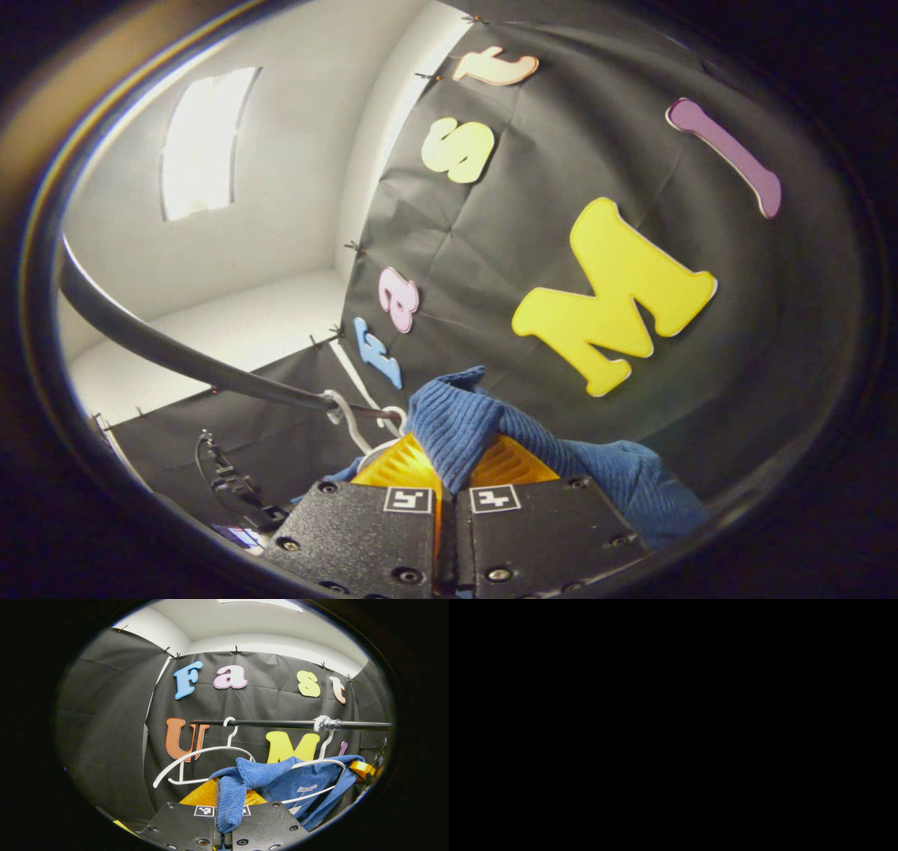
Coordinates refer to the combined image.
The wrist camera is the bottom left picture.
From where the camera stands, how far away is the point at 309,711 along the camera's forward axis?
510 millimetres

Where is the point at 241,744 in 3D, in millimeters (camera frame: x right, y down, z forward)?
(85, 105, 568)

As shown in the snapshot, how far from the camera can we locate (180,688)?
693mm

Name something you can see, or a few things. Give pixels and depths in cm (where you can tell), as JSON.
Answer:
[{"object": "blue garment", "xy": [302, 777], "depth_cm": 13.3}, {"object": "white hanger", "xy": [323, 761]}, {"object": "black rail", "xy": [273, 723], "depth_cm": 20.3}]

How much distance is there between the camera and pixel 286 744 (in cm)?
50.2

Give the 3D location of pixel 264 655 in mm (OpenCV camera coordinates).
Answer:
(313, -626, 655)

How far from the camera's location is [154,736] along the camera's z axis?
0.647 metres

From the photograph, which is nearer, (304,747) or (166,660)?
(304,747)

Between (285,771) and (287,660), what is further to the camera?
(287,660)

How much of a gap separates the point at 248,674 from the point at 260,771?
702 mm

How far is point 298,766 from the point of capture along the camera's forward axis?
0.134 metres

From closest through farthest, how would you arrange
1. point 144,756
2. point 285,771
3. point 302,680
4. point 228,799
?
point 228,799, point 285,771, point 302,680, point 144,756

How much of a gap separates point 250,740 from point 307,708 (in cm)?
41.0

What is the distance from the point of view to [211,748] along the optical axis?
0.803 feet

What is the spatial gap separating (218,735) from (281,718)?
362 mm

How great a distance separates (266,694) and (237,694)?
16.6 cm

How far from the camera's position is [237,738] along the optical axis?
577 mm

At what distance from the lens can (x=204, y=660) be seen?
727mm
